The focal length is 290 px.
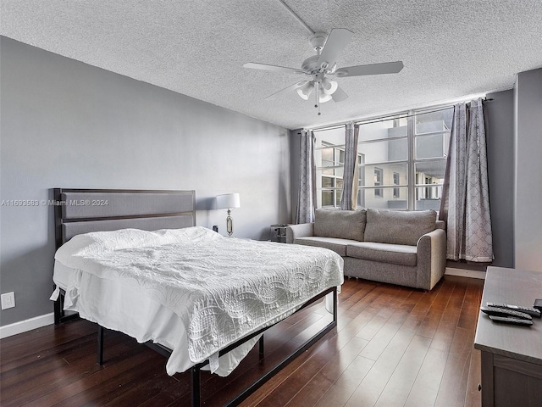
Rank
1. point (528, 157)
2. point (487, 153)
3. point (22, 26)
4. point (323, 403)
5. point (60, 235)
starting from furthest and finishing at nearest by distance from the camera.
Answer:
point (487, 153), point (528, 157), point (60, 235), point (22, 26), point (323, 403)

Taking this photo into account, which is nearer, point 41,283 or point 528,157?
point 41,283

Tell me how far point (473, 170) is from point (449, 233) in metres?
0.93

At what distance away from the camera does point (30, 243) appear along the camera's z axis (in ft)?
8.36

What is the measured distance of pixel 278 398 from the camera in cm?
163

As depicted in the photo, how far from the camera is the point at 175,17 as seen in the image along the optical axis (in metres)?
2.18

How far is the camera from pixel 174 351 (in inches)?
53.7

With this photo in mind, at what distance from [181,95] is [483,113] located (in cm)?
410

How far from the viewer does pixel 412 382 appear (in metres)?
1.77

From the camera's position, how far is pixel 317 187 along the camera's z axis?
5762 mm

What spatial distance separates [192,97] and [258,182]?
1806 millimetres

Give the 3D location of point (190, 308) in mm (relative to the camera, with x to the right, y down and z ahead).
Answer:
(-382, 499, 1362)

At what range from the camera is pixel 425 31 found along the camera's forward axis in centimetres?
239

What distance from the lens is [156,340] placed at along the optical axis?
150cm

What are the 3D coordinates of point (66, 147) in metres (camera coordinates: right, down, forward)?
(-1.98, -0.54, 2.77)

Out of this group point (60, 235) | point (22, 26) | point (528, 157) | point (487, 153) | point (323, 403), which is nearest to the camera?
point (323, 403)

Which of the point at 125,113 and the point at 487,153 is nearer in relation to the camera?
the point at 125,113

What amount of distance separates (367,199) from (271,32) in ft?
12.0

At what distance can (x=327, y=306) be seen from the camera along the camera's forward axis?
276 centimetres

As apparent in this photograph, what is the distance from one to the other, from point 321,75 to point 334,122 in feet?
9.90

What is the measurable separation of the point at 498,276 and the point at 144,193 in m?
3.43

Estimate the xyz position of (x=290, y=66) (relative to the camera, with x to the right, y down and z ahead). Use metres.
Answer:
(0.20, -1.44, 3.00)

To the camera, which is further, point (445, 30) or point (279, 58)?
point (279, 58)
